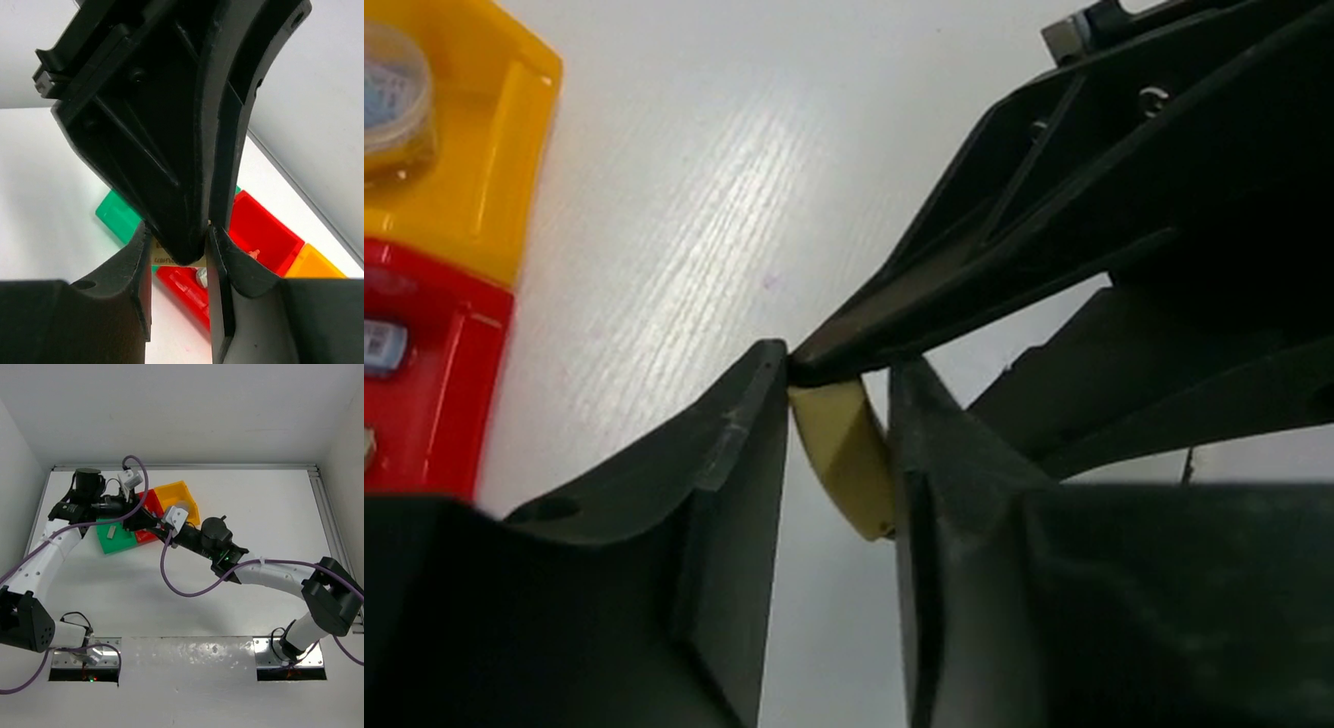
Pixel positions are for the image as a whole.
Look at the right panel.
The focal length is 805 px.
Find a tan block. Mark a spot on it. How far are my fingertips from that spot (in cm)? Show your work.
Where the fingertips would meet: at (835, 360), depth: about 14.9 cm
Tan block: at (847, 465), depth: about 14.1 cm
Forward = object depth - fingertip depth = 14.1 - 14.9 = -0.8 cm
Right of the fingertips: about 0.2 cm
Down from the fingertips: about 1.7 cm
Distance = sqrt(forward^2 + right^2 + down^2) = sqrt((-0.8)^2 + 0.2^2 + 1.7^2) = 1.9 cm
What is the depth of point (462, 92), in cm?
39.1
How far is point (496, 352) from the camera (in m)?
0.338
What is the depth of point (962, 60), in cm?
49.4
